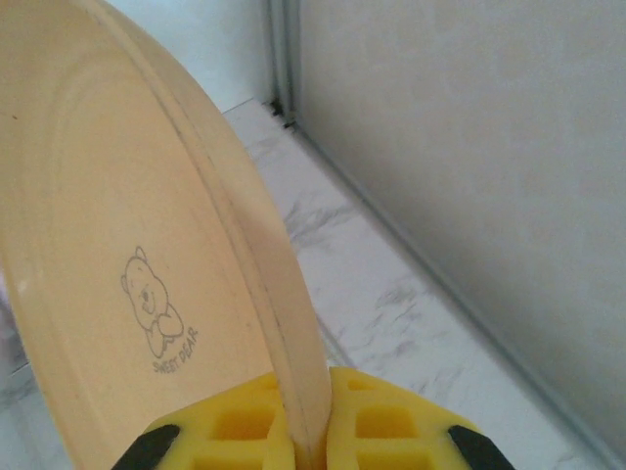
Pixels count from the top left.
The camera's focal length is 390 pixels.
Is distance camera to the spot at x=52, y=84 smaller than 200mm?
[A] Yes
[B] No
[A] Yes
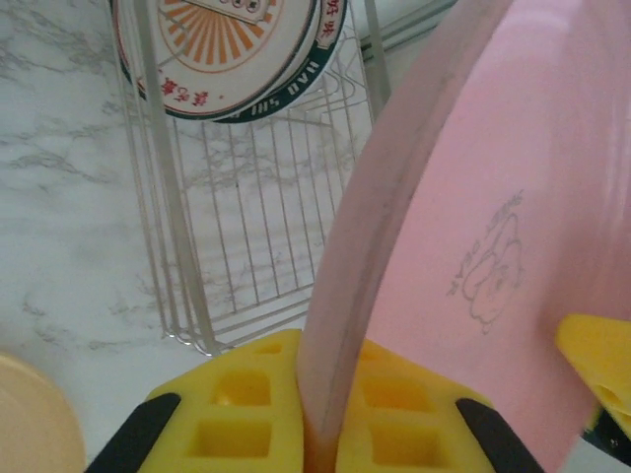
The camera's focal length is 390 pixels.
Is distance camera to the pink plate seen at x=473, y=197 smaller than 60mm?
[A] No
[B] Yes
[A] No
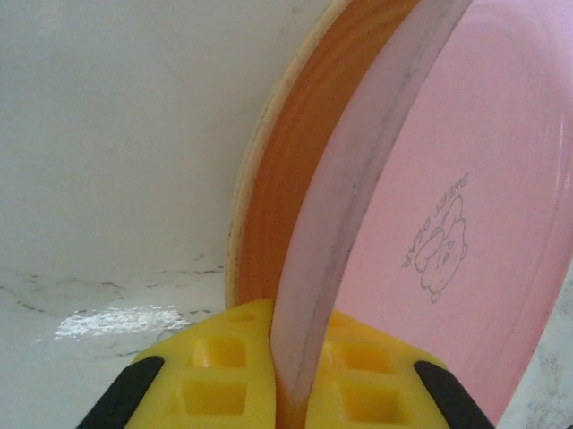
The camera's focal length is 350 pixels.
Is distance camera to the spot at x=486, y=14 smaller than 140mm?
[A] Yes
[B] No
[A] Yes
